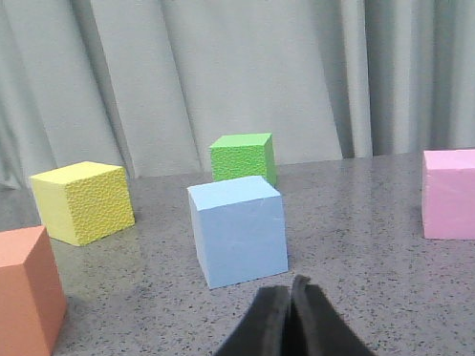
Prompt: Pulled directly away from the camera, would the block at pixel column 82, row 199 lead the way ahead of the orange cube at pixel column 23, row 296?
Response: yes

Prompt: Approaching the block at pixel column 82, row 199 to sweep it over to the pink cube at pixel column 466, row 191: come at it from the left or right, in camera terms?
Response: left

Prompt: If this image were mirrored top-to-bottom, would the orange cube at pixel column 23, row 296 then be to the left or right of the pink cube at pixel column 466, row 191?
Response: left

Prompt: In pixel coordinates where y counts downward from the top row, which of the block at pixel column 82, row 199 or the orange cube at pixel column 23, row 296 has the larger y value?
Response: the orange cube

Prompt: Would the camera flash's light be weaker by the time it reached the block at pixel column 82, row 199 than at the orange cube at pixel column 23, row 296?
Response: yes

